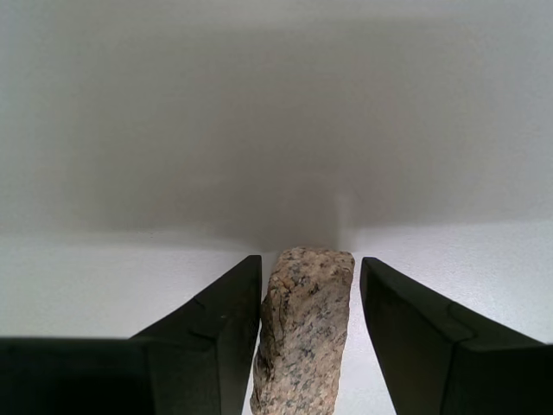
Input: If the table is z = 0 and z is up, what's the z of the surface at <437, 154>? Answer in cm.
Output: Its height is 0.0 cm.
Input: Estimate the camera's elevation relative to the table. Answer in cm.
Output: The camera is at 11.2 cm.
